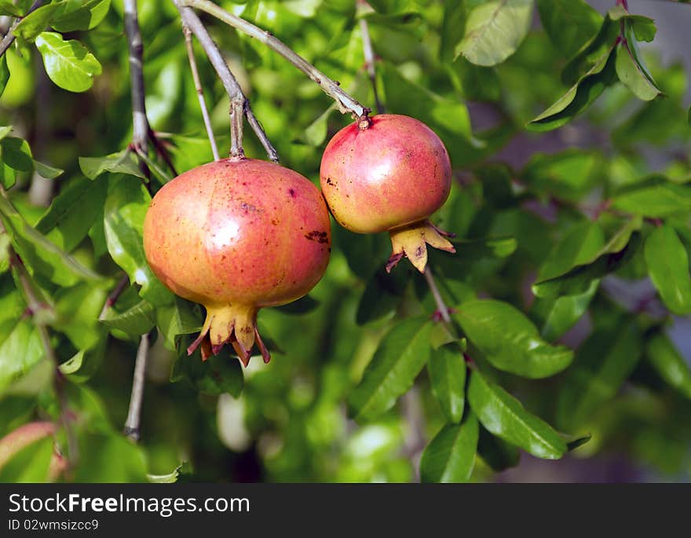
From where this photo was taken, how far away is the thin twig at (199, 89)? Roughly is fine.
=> Maybe 593mm.
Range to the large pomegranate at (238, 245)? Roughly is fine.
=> Estimated at 501mm.
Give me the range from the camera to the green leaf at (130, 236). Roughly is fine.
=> 575mm or so.
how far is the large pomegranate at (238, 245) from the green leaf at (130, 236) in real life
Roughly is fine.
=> Looks like 95mm.
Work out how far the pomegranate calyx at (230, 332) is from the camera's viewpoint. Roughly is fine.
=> Maybe 529mm.
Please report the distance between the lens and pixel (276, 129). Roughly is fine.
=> Depth: 739mm.
